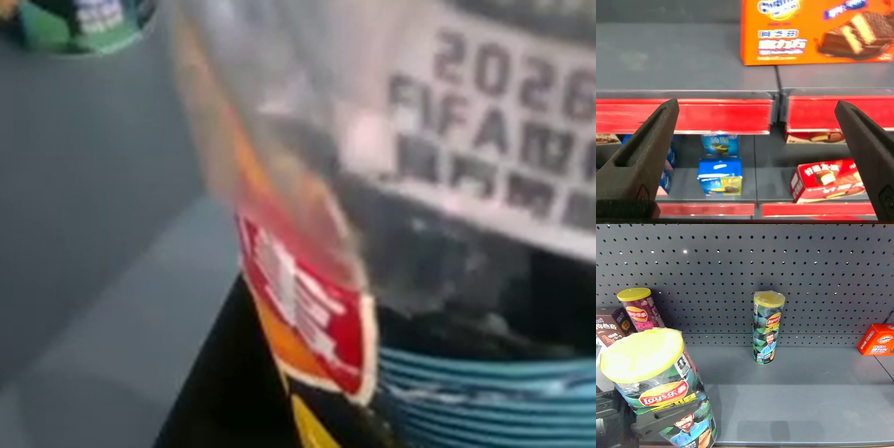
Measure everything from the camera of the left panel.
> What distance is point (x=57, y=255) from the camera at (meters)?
0.302 m
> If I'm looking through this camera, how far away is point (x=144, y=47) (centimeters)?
37.1 cm
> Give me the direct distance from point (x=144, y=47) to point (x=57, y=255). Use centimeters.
11.0 cm
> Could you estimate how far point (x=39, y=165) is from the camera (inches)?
12.9 in
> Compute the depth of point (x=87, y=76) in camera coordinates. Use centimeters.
35.9 cm
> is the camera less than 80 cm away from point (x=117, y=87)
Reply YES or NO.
YES
